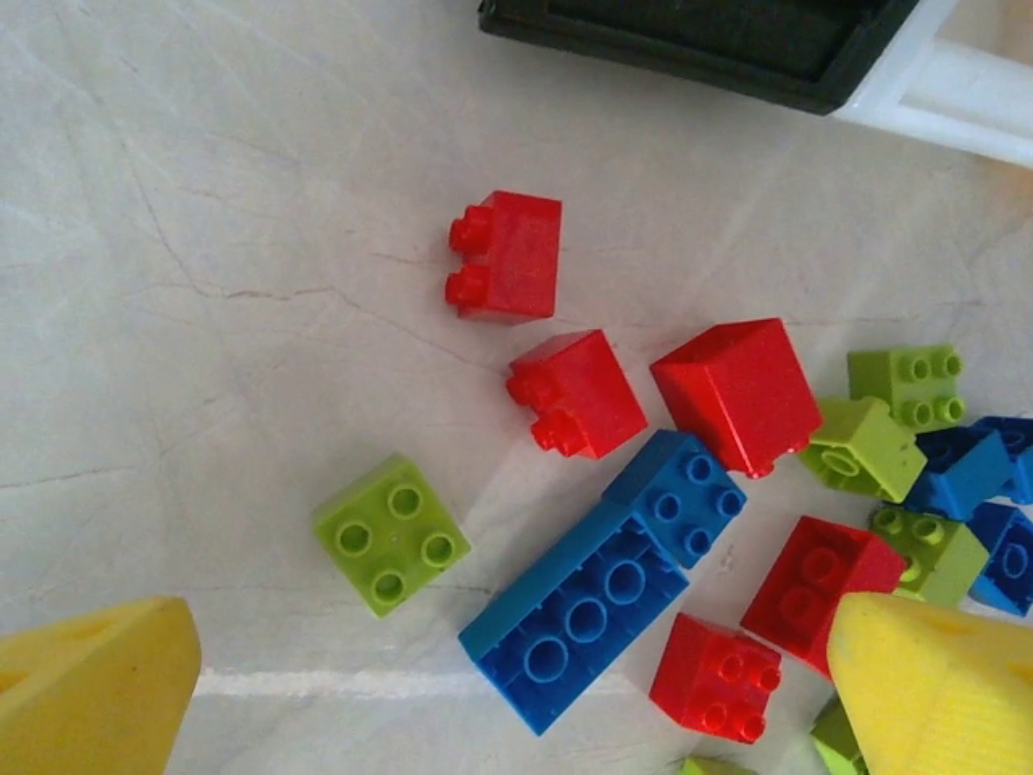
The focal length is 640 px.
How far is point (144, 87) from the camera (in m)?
0.166
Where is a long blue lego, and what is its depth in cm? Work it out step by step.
Pixel: (598, 598)
Edges: (497, 687), (650, 534)
Apparent span = √((650 − 497)² + (687 − 534)²) = 216 px
Physical span ≈ 6.3 cm
Distance from the camera = focal length × physical span / apparent span = 640 × 6.3 / 216 = 18.7 cm
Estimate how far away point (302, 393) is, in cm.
18.0
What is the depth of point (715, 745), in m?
0.226
